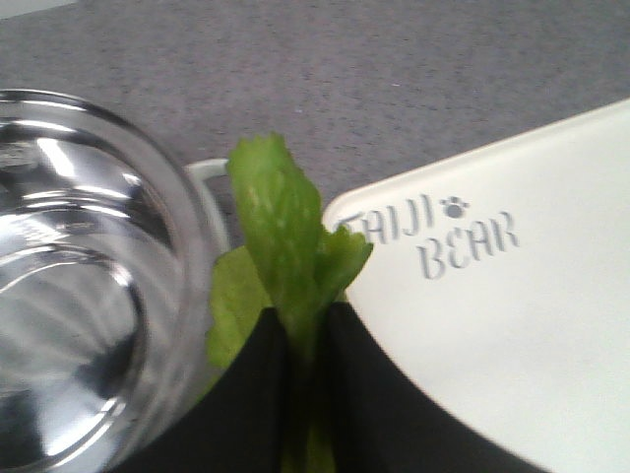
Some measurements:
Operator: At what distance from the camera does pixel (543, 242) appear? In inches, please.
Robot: approx. 14.7 inches
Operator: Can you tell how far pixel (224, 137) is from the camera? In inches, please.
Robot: approx. 16.6 inches
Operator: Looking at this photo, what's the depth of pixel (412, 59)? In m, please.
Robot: approx. 0.464 meters
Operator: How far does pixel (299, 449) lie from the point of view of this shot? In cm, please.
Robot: approx. 10.4 centimeters
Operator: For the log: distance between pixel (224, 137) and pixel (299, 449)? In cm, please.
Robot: approx. 34.6 centimeters
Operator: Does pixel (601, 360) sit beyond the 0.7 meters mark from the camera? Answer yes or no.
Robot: no
